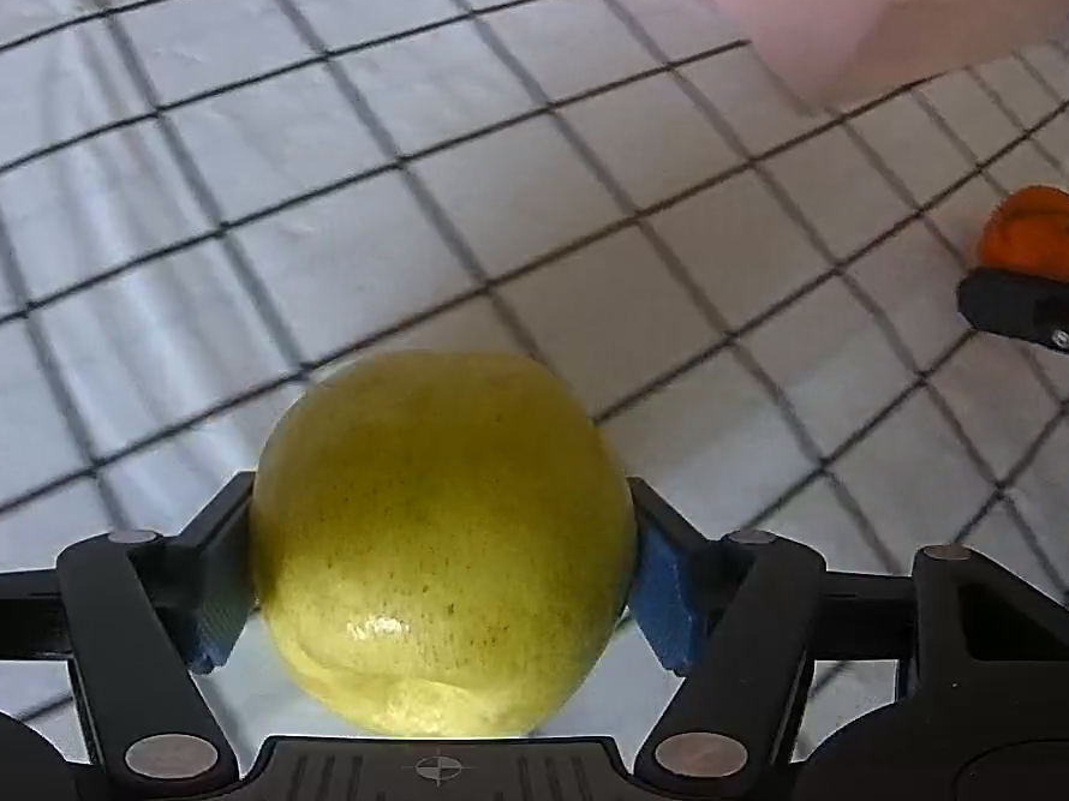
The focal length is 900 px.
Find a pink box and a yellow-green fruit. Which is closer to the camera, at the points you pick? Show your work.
Pink box: pixel (849, 9), depth ≈ 23.0 cm
Yellow-green fruit: pixel (442, 513), depth ≈ 10.5 cm
Compare the depths: 10.5 < 23.0
Answer: yellow-green fruit
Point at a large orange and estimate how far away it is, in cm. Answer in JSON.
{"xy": [1043, 231], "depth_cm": 19.5}
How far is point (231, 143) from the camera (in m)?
0.209
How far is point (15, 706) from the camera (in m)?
0.132
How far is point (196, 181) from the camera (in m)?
0.202
